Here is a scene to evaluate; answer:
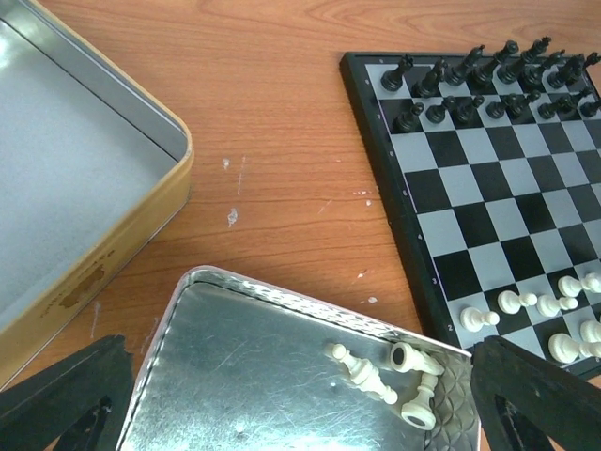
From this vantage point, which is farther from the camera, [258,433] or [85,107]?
[85,107]

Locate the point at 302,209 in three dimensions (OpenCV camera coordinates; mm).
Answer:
(4, -12, 255)

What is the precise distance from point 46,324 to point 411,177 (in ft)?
0.790

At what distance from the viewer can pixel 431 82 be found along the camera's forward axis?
0.289m

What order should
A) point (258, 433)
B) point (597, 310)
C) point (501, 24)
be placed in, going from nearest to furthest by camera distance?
point (258, 433) → point (597, 310) → point (501, 24)

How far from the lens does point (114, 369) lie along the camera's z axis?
0.090 metres

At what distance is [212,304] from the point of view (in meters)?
0.216

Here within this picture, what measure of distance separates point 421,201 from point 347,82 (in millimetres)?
113

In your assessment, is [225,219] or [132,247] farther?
[225,219]

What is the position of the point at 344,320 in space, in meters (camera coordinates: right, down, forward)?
(0.028, 0.056, 0.219)

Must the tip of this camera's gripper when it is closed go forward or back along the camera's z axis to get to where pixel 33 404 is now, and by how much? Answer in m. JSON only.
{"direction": "back", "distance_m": 0.031}

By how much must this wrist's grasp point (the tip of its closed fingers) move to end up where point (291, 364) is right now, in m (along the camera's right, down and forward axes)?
(-0.005, 0.047, 0.123)

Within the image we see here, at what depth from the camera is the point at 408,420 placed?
0.723 feet

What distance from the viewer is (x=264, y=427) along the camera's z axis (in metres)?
0.203

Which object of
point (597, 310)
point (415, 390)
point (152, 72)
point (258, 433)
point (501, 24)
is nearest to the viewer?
point (258, 433)

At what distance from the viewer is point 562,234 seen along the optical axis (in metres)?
0.296

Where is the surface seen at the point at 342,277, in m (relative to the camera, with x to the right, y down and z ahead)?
(0.030, 0.034, 0.248)

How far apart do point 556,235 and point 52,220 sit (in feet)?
1.179

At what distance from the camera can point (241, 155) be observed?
0.836 feet

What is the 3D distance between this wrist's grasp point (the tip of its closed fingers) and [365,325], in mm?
125

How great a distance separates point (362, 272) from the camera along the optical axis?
0.832ft

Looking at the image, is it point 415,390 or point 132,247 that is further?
point 415,390

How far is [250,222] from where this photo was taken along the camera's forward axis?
24.2 cm

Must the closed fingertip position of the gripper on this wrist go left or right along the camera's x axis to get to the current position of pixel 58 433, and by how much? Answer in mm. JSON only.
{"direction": "left", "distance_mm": 49}

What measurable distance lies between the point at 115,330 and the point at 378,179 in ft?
0.656

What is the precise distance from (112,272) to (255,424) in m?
0.115

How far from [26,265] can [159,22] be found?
0.632ft
